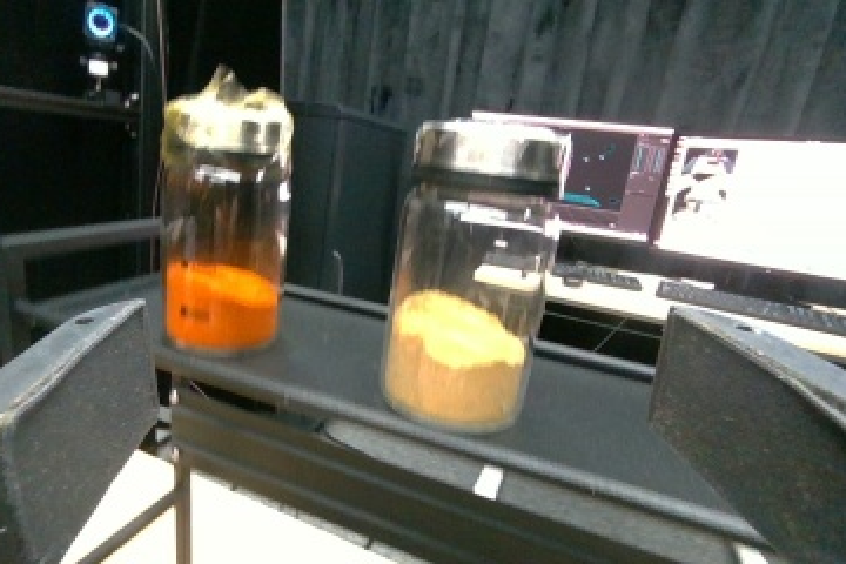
i need the depth for the tan-filled jar at x=468, y=283
No need to be exact.
=> Roughly 17 cm from the viewpoint.
the tan-filled jar at x=468, y=283 broader than 3 cm
=> yes
The tan-filled jar at x=468, y=283 — how long is it? No need to be exact.
=> It measures roughly 10 cm.
